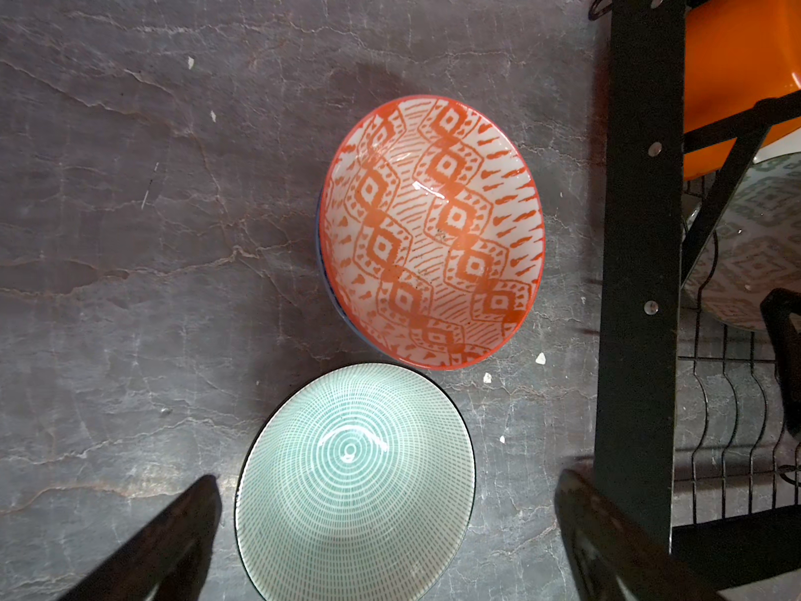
Query: Which direction along each gripper axis, and how far, to get the fingertips on the dish rack near (743, 502)?
Result: 34.1 centimetres to the right, then 21.7 centimetres down, then 14.0 centimetres forward.
Query: sideways + vertical offset from gripper axis to the red-orange patterned bowl near (429, 211)
Result: 2.8 centimetres to the right, then 4.0 centimetres up.
Query: Along the tool's pointing axis, how far past the tip is the pale grey-green bowl near (356, 485)?
Result: Approx. 7.1 centimetres.
Query: How far away from the viewer does the red-orange patterned bowl near (429, 211) sit?
Result: Approx. 20.1 centimetres.
